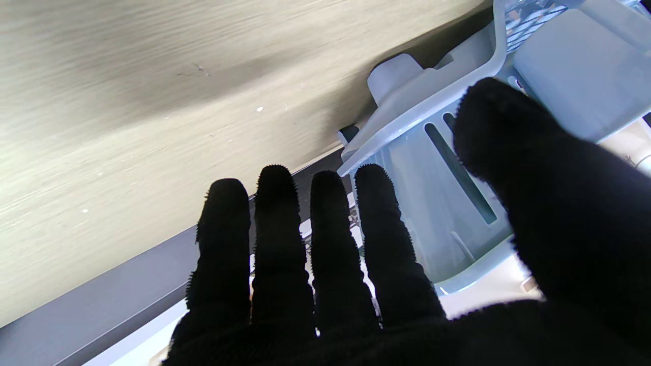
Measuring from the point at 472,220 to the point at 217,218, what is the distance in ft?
0.673

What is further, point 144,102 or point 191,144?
point 191,144

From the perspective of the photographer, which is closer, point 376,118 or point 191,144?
point 191,144

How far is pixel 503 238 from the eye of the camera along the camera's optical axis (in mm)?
222

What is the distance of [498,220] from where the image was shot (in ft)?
0.744

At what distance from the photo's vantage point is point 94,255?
1.094 ft

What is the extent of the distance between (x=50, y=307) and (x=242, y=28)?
67.6 centimetres

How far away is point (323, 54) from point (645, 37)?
230 mm

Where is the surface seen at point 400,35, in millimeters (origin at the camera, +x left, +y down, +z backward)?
(-59, -120, -228)

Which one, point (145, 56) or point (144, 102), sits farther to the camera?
point (144, 102)

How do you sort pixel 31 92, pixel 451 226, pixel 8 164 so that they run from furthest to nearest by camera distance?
pixel 451 226 > pixel 8 164 > pixel 31 92

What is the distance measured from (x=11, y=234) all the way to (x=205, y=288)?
19.9 centimetres

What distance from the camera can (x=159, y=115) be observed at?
0.499 ft

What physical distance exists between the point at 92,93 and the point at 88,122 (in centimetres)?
2.1

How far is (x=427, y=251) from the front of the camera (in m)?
0.240

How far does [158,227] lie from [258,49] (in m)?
0.333

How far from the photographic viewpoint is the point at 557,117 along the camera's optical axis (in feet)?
0.798

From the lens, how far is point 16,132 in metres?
0.110

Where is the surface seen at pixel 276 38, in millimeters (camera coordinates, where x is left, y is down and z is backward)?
(28, -76, -147)

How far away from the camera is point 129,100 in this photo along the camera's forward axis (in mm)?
129

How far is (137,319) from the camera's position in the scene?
53.8 centimetres

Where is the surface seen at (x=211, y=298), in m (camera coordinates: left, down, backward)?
(0.034, 0.034, -0.080)

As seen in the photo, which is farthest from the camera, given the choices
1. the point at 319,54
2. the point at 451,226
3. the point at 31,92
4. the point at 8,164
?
the point at 451,226
